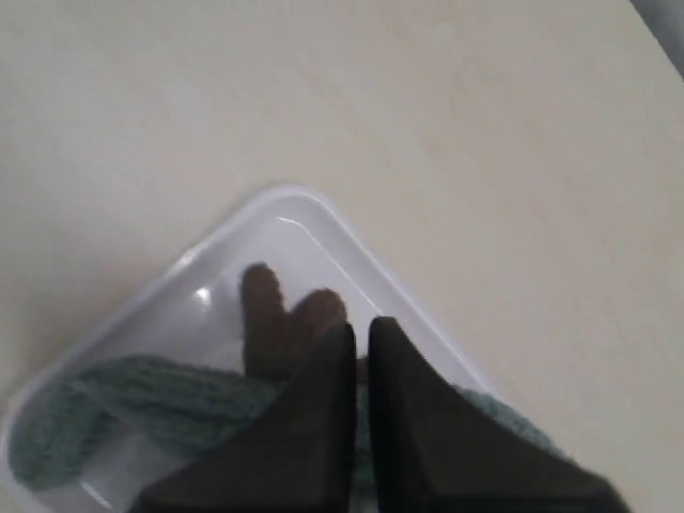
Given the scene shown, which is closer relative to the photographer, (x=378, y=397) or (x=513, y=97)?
(x=378, y=397)

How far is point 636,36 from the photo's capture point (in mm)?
391

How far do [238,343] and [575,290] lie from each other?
22.1cm

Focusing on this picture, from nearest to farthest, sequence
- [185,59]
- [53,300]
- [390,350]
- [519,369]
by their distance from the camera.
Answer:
1. [390,350]
2. [53,300]
3. [185,59]
4. [519,369]

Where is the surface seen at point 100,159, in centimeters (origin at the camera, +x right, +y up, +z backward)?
(-12.0, 3.8, -26.5)

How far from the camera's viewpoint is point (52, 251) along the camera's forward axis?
25.2 cm

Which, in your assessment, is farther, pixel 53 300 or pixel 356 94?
pixel 356 94

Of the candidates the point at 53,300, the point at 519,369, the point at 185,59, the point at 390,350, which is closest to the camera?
the point at 390,350

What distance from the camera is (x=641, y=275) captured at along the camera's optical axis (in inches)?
14.51

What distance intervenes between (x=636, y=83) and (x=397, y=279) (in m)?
0.242

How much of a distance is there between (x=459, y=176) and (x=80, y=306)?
224 mm

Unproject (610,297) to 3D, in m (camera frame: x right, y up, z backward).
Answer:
(0.182, -0.042, -0.358)

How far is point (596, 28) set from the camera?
37.9 centimetres

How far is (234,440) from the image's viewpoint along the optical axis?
2.74 inches

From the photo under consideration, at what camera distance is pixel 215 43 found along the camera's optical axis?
29.1 centimetres

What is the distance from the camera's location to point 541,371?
33.4cm

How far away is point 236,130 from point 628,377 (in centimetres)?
30.0

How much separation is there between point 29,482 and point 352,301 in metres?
0.171

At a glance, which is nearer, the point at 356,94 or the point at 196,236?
the point at 196,236

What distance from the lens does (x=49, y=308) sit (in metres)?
0.248

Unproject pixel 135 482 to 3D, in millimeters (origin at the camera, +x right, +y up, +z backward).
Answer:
(-97, -116, -250)

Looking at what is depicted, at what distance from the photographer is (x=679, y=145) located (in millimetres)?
393

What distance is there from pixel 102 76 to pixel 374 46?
15.5cm
